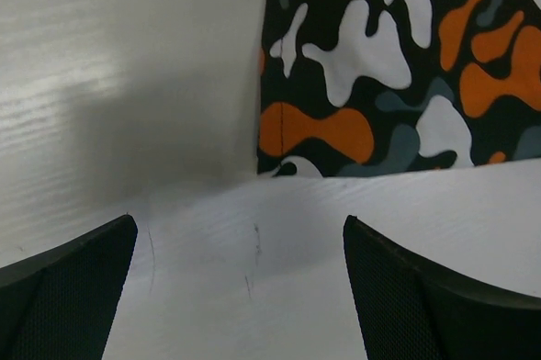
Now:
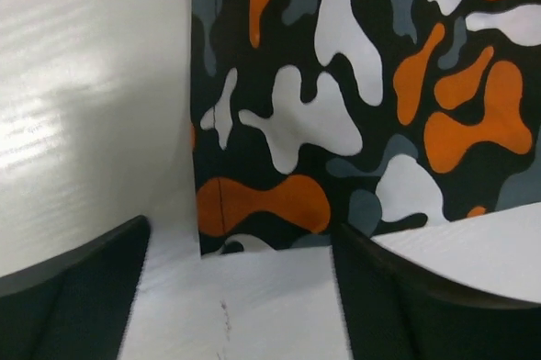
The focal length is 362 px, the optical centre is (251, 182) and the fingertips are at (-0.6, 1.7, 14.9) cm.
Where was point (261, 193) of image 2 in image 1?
[315, 121]
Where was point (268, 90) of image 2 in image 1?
[335, 23]
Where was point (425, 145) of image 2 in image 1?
[460, 91]
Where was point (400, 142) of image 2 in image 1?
[440, 85]
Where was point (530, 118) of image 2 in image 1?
out of view
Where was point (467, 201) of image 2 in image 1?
[491, 146]
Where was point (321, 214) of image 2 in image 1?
[366, 147]
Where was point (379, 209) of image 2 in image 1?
[418, 143]
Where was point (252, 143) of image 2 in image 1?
[311, 75]
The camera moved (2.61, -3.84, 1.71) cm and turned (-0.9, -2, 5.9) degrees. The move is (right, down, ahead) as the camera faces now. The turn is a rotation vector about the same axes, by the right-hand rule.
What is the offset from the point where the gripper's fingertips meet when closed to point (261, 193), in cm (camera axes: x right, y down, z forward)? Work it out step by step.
Same point in image 1: (315, 121)
Lens distortion: small
Corrected for the turn = (315, 121) rotated by (0.9, 2, -5.9) degrees = (321, 108)
Shift in y = 108 - 193 = -85 px
Pixels from centre = 108 - 182 = -74 px
Depth = (focal length · move down - pixels from centre · move ahead) / shift = (362 · (-3.84) - (-74) · 1.71) / (-85) = (-1390.08 - (-126.54)) / (-85) = -1263.54 / (-85) = 14.9 cm
Right of the camera = (x - centre x) · depth / focal length = (261 - 251) · 14.9 / 362 = 0.4 cm
Down from the camera = (y - centre y) · depth / focal length = (193 - 182) · 14.9 / 362 = 0.5 cm
Offset = (right, down, depth) - fingertips = (0.4, 0.5, 14.9) - (-0.6, 1.7, 14.9) = (1.0, -1.2, 0.0) cm
Would the fingertips close on that exact spot? maybe
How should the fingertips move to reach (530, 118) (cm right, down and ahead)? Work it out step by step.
Same point in image 1: out of view, so can't triangulate
Depth by eye ≈ 17.5 cm
Right of the camera ≈ 13.7 cm
Down from the camera ≈ -3.2 cm
Offset = (right, down, depth) - fingertips = (13.7, -3.2, 17.5) - (-0.6, 1.7, 14.9) = (14.3, -4.9, 2.6) cm
Would the fingertips close on that exact spot? no
